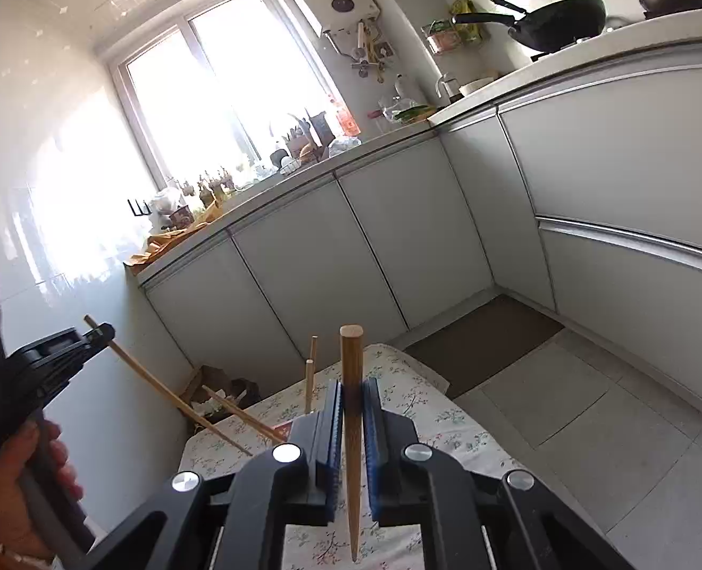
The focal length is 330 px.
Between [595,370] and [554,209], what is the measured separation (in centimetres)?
45.5

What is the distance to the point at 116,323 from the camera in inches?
31.53

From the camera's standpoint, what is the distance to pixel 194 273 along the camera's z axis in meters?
1.05

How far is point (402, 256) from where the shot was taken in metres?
1.15

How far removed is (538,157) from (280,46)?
1.57 metres

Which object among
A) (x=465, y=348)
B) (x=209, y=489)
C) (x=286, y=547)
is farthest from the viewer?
(x=465, y=348)

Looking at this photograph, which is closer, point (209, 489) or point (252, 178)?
point (209, 489)

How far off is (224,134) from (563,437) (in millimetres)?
1919

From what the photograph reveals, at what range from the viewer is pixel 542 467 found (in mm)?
558

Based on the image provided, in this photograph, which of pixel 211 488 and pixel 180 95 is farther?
pixel 180 95

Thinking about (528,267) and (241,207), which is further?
(241,207)

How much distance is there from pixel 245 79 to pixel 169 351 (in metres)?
1.45

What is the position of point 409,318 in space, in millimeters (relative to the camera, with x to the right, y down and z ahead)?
(222, 124, 1222)

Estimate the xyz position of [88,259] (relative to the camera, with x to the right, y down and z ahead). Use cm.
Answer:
(-81.5, -9.9, 77.8)

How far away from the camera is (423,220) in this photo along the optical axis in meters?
1.13

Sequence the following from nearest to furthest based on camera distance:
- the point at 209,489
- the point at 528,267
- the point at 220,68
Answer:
the point at 209,489 < the point at 528,267 < the point at 220,68

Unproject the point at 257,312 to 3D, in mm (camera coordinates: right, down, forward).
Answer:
(-327, 93, 1116)

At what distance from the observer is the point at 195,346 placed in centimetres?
110.9

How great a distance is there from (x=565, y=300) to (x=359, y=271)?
2.256ft

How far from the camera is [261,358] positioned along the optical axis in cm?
115.7

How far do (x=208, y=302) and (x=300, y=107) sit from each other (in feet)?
3.75

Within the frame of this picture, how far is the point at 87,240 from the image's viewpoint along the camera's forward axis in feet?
2.63

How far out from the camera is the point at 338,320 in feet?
3.84
